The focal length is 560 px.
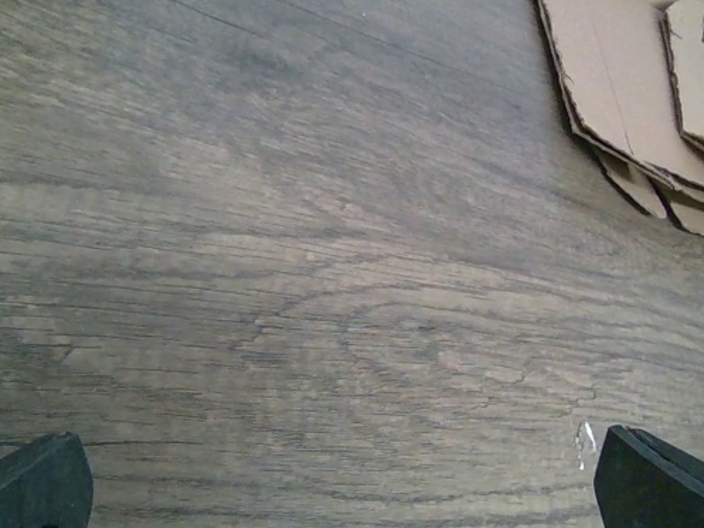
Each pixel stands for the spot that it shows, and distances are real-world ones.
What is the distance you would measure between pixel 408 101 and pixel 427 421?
171 millimetres

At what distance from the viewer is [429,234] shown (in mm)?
261

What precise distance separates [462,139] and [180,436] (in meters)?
0.217

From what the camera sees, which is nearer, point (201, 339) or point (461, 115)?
point (201, 339)

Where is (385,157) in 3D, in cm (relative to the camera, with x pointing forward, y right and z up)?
(27.0, 1.6, 5.2)

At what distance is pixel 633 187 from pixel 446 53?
151 mm

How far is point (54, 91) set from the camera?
19.8 centimetres

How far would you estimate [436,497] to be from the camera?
20.0 centimetres

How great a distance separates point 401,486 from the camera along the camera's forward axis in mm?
196

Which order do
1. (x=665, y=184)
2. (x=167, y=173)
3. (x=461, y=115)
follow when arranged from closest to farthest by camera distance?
(x=167, y=173) < (x=461, y=115) < (x=665, y=184)

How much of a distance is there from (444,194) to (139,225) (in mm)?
150

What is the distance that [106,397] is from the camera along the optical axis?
0.162 m

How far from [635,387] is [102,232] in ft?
0.852

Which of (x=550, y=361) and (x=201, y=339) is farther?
(x=550, y=361)

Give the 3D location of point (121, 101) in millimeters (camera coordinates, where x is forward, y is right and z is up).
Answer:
(210, -89, 63)

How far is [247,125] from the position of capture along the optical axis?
0.235 metres

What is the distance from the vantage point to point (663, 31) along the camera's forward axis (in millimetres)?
521

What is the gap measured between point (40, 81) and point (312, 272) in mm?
122

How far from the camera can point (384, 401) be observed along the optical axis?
0.208 metres

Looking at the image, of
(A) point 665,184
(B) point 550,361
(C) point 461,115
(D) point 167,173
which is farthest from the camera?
(A) point 665,184

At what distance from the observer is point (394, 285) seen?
0.236 m

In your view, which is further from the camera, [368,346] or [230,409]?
[368,346]

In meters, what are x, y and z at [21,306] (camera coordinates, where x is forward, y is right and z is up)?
(0.161, -0.098, -0.013)
